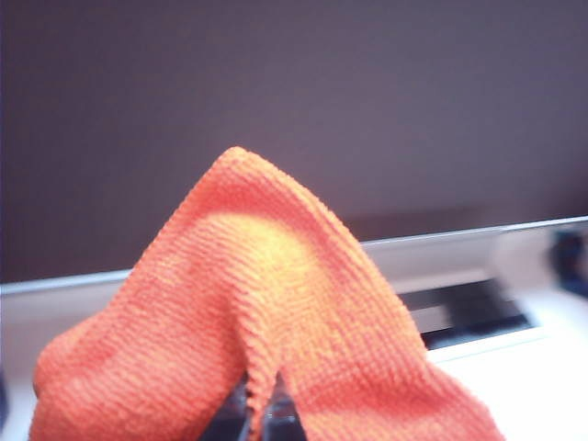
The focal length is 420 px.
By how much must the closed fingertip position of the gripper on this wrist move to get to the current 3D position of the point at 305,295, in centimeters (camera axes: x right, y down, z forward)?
(1.0, -1.7, 2.5)

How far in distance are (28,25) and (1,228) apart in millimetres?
167

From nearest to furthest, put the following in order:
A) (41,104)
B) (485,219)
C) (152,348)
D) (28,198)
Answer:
(152,348)
(41,104)
(28,198)
(485,219)

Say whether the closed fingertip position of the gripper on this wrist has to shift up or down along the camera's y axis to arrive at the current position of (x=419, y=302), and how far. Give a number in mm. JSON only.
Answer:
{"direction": "down", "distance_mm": 50}

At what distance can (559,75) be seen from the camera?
15.06 inches

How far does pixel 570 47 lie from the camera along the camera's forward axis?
0.36 m

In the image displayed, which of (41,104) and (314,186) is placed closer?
(41,104)

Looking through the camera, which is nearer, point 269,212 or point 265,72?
point 269,212

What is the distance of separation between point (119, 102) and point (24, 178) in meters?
0.09

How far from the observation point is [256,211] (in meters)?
0.12

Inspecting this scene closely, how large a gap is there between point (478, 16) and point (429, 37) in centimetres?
3.9

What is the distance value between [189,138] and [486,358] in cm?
34.4

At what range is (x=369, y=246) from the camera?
0.42m

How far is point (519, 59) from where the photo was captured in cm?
35.5

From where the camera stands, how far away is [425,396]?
0.11 metres

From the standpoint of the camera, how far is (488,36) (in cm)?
32.9

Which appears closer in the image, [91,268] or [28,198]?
[28,198]

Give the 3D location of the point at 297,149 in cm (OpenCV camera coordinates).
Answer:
(-0.4, -6.1, 35.3)

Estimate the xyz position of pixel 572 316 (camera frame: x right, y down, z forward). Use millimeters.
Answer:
(304, 106, 469)

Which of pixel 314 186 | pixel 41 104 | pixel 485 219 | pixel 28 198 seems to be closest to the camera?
pixel 41 104

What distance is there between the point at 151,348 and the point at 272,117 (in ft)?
0.80

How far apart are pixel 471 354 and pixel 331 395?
351mm

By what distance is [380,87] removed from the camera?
13.14 inches

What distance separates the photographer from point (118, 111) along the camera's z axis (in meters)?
0.29

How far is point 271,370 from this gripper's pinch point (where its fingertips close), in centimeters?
0.9

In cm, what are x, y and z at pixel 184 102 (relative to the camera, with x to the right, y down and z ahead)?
(-8.3, -8.4, 29.5)

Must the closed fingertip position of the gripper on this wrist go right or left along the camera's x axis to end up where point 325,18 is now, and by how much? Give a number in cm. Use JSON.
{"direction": "right", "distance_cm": 2.5}
